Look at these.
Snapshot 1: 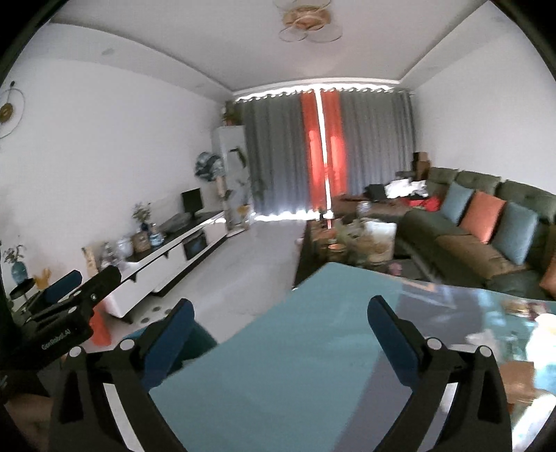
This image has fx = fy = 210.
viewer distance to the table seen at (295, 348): 0.26 meters
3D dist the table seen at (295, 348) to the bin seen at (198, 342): 0.25 meters
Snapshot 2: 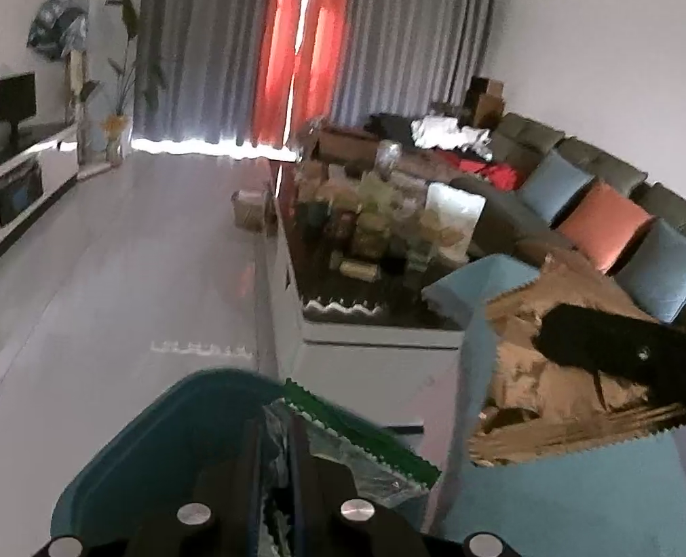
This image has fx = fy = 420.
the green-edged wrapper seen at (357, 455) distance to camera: 0.14 meters
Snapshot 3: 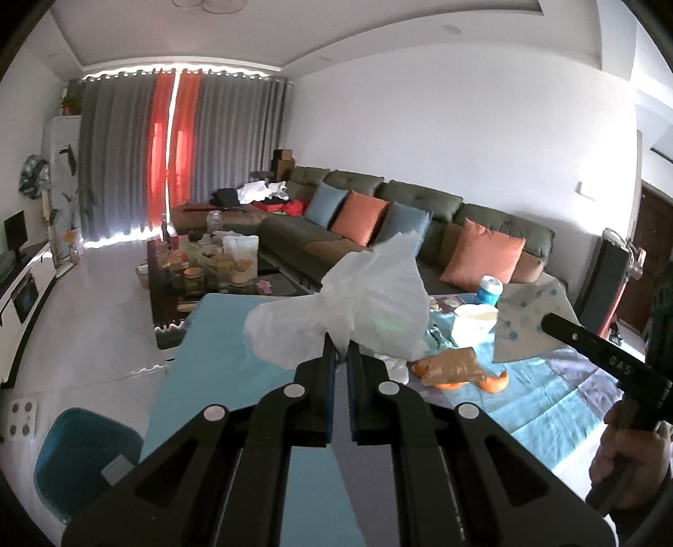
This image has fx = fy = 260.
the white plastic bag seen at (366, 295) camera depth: 0.12 meters
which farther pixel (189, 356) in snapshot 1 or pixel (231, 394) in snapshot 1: Pixel (189, 356) in snapshot 1
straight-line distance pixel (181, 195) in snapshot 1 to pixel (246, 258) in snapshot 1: 1.21 meters
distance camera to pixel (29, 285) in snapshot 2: 1.33 meters
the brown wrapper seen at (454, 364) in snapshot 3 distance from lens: 0.28 meters
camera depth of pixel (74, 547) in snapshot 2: 0.05 meters
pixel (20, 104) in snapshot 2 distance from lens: 1.78 meters
